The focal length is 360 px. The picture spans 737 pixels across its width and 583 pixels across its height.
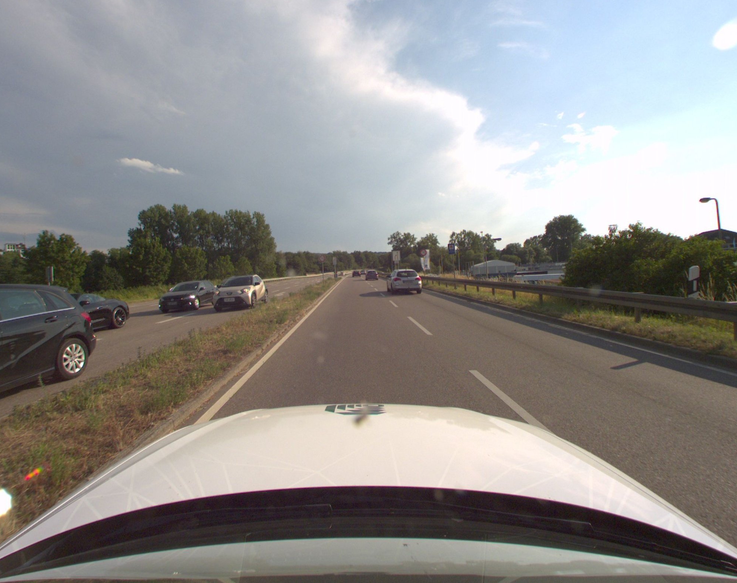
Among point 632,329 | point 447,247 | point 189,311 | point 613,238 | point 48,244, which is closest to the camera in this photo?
point 632,329

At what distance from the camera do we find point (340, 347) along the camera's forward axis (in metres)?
7.16

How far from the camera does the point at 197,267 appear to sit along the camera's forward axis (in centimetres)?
6748

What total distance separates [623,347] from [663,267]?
18.6 ft

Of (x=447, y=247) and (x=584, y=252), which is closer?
(x=584, y=252)

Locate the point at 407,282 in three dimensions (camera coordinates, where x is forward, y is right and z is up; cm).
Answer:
(2071, 212, 54)

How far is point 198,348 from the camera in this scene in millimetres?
6502

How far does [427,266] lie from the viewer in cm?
7383

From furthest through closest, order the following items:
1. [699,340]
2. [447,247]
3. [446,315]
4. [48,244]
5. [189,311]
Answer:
[48,244] → [447,247] → [189,311] → [446,315] → [699,340]

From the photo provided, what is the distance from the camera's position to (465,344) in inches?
285

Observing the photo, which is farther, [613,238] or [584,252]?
[584,252]

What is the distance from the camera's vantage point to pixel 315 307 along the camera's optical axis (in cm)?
1512

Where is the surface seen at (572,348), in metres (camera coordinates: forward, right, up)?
(6.80, 3.64, -1.00)

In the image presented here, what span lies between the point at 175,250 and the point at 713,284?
2915 inches

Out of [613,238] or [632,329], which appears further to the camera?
[613,238]

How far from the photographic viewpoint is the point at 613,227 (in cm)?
1297

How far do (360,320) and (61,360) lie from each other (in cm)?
721

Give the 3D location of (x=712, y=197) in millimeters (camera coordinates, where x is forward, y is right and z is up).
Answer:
(17694, 16152, 4408)

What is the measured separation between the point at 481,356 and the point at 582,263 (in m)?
9.53

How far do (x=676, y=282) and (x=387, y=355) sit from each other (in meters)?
10.3

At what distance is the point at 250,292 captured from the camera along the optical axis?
51.0 ft

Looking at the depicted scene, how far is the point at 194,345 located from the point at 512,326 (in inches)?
294

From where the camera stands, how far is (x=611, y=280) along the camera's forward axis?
38.9 ft
